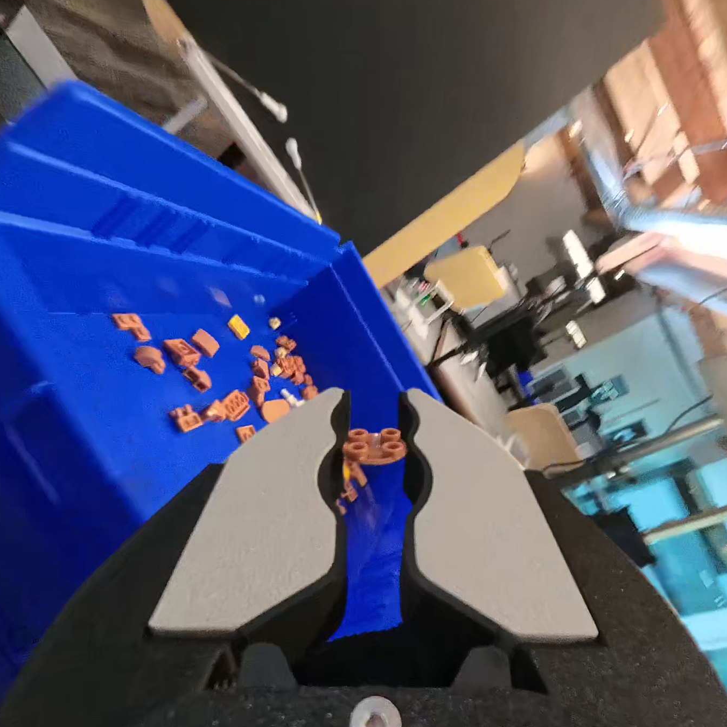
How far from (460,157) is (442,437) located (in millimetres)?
430

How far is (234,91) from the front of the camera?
44.2cm

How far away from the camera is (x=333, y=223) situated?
0.473 m

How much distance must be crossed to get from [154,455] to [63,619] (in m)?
0.169

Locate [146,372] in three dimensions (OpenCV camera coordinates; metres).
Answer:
(-0.118, 0.007, 0.243)

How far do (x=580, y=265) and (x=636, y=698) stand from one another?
1625 mm

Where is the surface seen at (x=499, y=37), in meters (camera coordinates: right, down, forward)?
(0.130, -0.302, 0.455)

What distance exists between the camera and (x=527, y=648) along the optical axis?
56mm

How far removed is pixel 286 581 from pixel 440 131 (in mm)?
478

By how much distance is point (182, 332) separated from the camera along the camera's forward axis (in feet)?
0.955

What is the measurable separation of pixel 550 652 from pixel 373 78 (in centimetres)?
49.3

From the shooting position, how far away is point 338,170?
462 mm

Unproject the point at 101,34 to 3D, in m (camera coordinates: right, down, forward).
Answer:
(-1.273, -1.572, 2.414)

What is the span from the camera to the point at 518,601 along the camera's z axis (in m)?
0.063

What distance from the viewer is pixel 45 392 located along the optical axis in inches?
5.33

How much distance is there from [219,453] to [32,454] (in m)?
0.123

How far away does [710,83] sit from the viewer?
441.7 cm

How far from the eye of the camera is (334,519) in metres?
0.078
